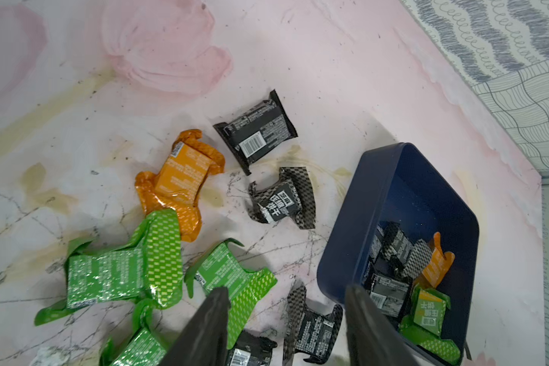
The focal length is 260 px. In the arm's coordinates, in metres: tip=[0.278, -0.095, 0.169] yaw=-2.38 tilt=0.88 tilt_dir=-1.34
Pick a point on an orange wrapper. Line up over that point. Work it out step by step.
Orange wrapper: pixel (168, 189)
Where the gripper would land: (199, 262)
Error right in the picture: about -0.029 m
Error up in the picture: about 0.052 m
Picture right, in the arm's axes = (cos(yaw), sin(yaw)) = (cos(-2.38), sin(-2.38)) = (-0.724, -0.690)
Picture up, in the arm's axes = (-sin(yaw), cos(yaw)) = (0.690, -0.724)
Move = error right * picture right + error up * picture up = -0.029 * (-0.724, -0.690) + 0.052 * (0.690, -0.724) = (0.057, -0.018) m
Target = tip + move = (0.278, -0.095) + (0.057, -0.018) = (0.335, -0.113) m
Distance to move = sqrt(0.057^2 + (-0.018)^2) = 0.060 m
Lined up already (within 0.02 m)? 0.060 >= 0.02, so no
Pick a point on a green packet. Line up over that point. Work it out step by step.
Green packet: pixel (217, 270)
Where the gripper would land: (199, 262)
Error right in the picture: about 0.014 m
Error up in the picture: about -0.007 m
Picture right, in the arm's axes = (cos(yaw), sin(yaw)) = (cos(-2.38), sin(-2.38)) = (-0.724, -0.690)
Picture up, in the arm's axes = (-sin(yaw), cos(yaw)) = (0.690, -0.724)
Move = error right * picture right + error up * picture up = 0.014 * (-0.724, -0.690) + (-0.007) * (0.690, -0.724) = (-0.015, -0.005) m
Target = tip + move = (0.278, -0.095) + (-0.015, -0.005) = (0.263, -0.100) m
Distance to move = sqrt((-0.015)^2 + (-0.005)^2) = 0.016 m
Lined up already (within 0.02 m)? 0.016 < 0.02, so yes
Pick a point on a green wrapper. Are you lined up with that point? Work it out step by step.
Green wrapper: pixel (128, 363)
Where the gripper would land: (199, 262)
Error right in the picture: about -0.042 m
Error up in the picture: about -0.058 m
Picture right, in the arm's axes = (cos(yaw), sin(yaw)) = (cos(-2.38), sin(-2.38)) = (-0.724, -0.690)
Picture up, in the arm's axes = (-sin(yaw), cos(yaw)) = (0.690, -0.724)
Move = error right * picture right + error up * picture up = -0.042 * (-0.724, -0.690) + (-0.058) * (0.690, -0.724) = (-0.010, 0.071) m
Target = tip + move = (0.278, -0.095) + (-0.010, 0.071) = (0.268, -0.024) m
Distance to move = sqrt((-0.010)^2 + 0.071^2) = 0.072 m
Lined up (within 0.02 m)? 0.072 >= 0.02, so no
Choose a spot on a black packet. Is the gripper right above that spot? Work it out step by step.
Black packet: pixel (258, 131)
Where the gripper would land: (199, 262)
Error right in the picture: about 0.046 m
Error up in the picture: about 0.111 m
Picture right, in the arm's axes = (cos(yaw), sin(yaw)) = (cos(-2.38), sin(-2.38)) = (-0.724, -0.690)
Picture up, in the arm's axes = (-sin(yaw), cos(yaw)) = (0.690, -0.724)
Move = error right * picture right + error up * picture up = 0.046 * (-0.724, -0.690) + 0.111 * (0.690, -0.724) = (0.043, -0.112) m
Target = tip + move = (0.278, -0.095) + (0.043, -0.112) = (0.321, -0.207) m
Distance to move = sqrt(0.043^2 + (-0.112)^2) = 0.120 m
Lined up (within 0.02 m)? 0.120 >= 0.02, so no
